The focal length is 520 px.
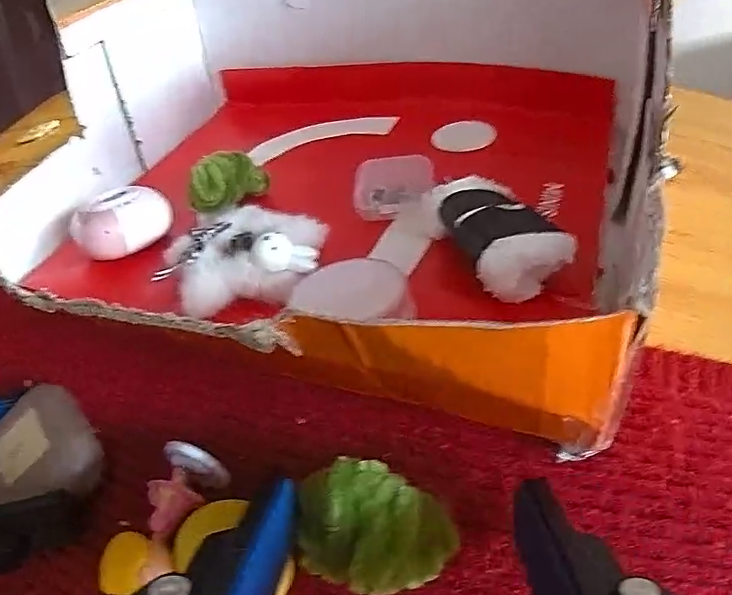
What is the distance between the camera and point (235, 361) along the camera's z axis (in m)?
0.17

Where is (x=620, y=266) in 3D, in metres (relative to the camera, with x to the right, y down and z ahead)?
(0.081, -0.012, 0.153)

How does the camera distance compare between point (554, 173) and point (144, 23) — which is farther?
point (144, 23)

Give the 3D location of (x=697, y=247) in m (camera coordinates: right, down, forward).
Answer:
(0.142, -0.025, 0.191)

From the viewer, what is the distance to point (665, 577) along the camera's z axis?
100 mm

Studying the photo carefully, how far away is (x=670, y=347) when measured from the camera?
154 mm

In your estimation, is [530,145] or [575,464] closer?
[575,464]

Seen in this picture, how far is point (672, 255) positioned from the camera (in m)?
0.19

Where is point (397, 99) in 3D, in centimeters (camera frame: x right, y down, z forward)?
(1.7, -12.1, 30.0)

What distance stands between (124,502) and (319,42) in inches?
10.84

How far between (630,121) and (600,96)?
0.04 metres

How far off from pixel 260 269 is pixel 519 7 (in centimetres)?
19.3

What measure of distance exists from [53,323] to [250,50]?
216mm

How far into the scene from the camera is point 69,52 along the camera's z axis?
226 millimetres

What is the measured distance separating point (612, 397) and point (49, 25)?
1.49m

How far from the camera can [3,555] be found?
106 millimetres

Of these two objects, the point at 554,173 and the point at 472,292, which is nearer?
the point at 472,292

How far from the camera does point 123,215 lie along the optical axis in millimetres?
208

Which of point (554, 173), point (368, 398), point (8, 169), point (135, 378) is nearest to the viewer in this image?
point (368, 398)

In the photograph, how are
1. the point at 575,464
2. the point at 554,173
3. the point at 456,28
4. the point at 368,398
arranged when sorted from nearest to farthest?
the point at 575,464 < the point at 368,398 < the point at 554,173 < the point at 456,28

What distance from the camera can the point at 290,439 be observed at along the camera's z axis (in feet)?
0.49

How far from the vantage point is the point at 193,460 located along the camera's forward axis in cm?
13.0

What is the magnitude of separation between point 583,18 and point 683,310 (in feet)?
0.52
